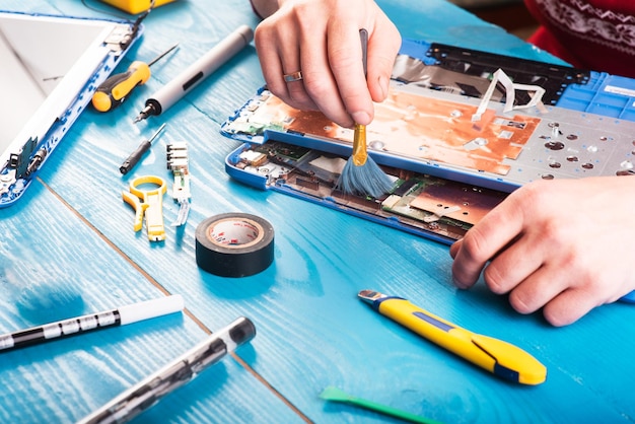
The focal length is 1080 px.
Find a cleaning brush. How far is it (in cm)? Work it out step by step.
Location: (360, 160)
Edge pixels: (362, 28), (364, 195)
Size in pixels = √((364 - 362)² + (195 - 28)²) = 167 px
Physical size ≈ 13.7 cm
Depth = focal length × physical size / size in pixels = 1080 × 13.7 / 167 = 88.6 cm
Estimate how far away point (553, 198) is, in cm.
78.5
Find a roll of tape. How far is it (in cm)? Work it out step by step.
Location: (234, 244)
Edge pixels: (196, 245), (273, 243)
Size in pixels = √((273 - 196)² + (245 - 243)²) = 77 px
Physical size ≈ 5.8 cm
Depth = focal length × physical size / size in pixels = 1080 × 5.8 / 77 = 81.4 cm
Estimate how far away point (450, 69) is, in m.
1.037
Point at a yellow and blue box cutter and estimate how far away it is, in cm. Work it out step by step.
Location: (462, 341)
Edge pixels: (358, 294), (545, 377)
Size in pixels = √((545 - 358)² + (377 - 294)²) = 205 px
Physical size ≈ 14.2 cm
Depth = focal length × physical size / size in pixels = 1080 × 14.2 / 205 = 74.8 cm
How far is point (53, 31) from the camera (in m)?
1.078
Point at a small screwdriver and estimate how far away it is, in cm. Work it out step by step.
Location: (124, 83)
Edge pixels: (93, 106), (178, 44)
Size in pixels = √((178 - 93)² + (106 - 44)²) = 105 px
Physical size ≈ 9.9 cm
Depth = focal length × physical size / size in pixels = 1080 × 9.9 / 105 = 101.8 cm
